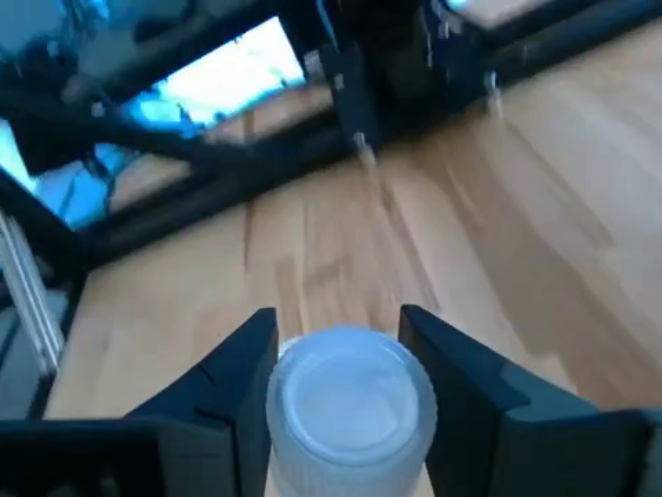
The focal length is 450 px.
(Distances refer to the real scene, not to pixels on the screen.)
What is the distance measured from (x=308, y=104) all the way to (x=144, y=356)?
304 mm

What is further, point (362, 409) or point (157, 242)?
point (157, 242)

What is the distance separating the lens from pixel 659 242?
0.246 metres

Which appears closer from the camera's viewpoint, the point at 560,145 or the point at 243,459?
the point at 243,459

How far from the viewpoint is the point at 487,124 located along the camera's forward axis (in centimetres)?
35.5

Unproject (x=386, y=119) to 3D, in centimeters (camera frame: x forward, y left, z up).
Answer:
(37.2, -4.5, 10.6)

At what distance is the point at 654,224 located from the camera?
0.253m

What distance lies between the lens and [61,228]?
41.0cm

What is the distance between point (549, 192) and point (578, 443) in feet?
0.905

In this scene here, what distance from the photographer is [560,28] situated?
0.374 meters

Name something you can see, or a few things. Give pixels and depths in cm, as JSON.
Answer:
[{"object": "white-capped bottle", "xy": [350, 401], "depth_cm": 8.2}]

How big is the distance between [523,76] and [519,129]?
6.0 cm

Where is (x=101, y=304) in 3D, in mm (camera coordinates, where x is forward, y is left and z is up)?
(404, 216, -52)

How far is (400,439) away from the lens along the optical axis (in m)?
0.079

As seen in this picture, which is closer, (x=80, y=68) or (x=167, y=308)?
(x=167, y=308)

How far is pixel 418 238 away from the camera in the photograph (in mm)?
310

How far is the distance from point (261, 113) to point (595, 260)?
38.1 cm

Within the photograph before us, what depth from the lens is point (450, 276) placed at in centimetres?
28.1
